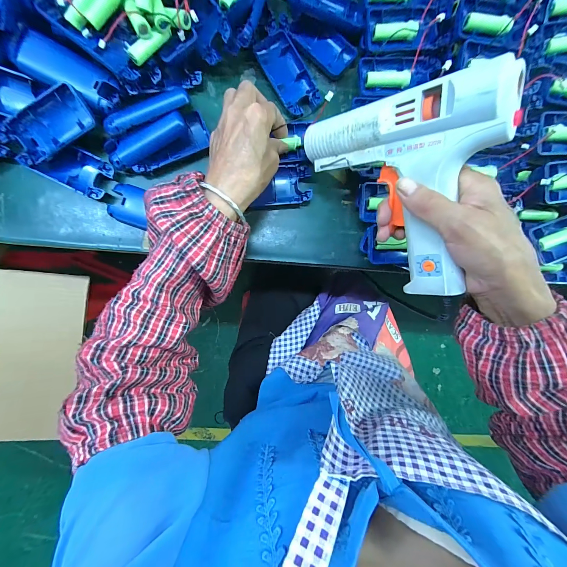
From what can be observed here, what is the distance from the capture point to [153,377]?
0.230 metres

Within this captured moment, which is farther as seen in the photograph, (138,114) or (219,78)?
(219,78)

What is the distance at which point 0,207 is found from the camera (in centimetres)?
28.8

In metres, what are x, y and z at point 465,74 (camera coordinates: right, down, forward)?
(0.116, -0.133, 0.166)

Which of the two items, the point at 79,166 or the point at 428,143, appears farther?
the point at 79,166

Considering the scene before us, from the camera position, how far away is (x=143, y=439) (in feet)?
0.655

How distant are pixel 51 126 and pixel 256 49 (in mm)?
235

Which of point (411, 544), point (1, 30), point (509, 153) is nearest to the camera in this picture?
point (411, 544)

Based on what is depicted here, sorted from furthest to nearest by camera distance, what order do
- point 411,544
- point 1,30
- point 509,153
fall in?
point 509,153, point 1,30, point 411,544

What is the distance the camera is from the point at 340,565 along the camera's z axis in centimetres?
15.0

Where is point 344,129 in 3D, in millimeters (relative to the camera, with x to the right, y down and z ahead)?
(54, -136, 231)

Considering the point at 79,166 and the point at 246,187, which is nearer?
the point at 246,187

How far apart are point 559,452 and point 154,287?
0.361 meters

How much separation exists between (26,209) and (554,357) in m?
0.507

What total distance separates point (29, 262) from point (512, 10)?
1069 millimetres

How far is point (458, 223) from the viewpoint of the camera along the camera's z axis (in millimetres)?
183

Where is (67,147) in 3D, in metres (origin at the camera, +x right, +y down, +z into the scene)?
(-0.226, -0.143, 0.274)

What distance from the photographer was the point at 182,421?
0.777ft

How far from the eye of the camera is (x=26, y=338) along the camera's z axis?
1.567ft

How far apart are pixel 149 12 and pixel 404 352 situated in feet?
1.914

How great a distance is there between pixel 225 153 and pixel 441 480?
0.982 feet

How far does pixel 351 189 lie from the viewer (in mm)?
318

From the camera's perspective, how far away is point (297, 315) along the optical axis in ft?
1.472
